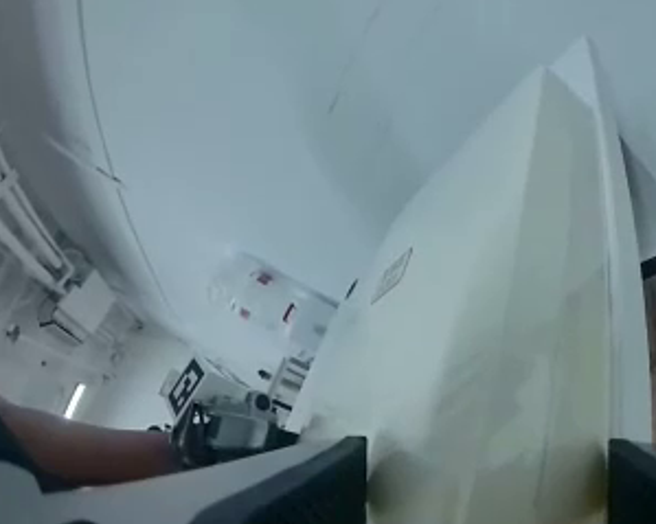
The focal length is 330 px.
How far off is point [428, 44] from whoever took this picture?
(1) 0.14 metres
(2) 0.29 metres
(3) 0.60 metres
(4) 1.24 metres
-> (3) 0.60 metres
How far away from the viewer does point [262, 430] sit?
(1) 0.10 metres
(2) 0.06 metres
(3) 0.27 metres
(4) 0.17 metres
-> (3) 0.27 metres
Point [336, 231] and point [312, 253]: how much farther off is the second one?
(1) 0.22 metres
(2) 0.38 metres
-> (1) 0.22 metres
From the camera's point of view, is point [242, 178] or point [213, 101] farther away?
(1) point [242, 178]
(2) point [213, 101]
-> (1) point [242, 178]
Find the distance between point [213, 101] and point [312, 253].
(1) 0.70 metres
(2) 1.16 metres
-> (1) 0.70 metres
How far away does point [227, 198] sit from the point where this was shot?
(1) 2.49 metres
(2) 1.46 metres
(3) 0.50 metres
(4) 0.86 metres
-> (2) 1.46 metres
